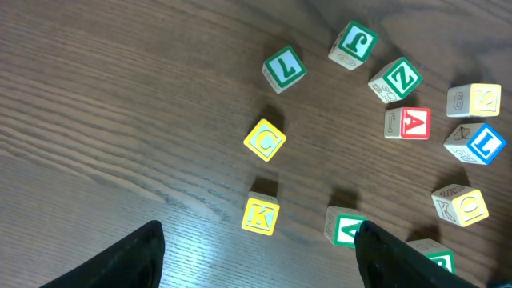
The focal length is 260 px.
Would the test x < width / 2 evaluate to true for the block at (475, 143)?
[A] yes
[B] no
B
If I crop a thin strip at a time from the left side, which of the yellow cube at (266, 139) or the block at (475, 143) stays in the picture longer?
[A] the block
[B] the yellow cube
A
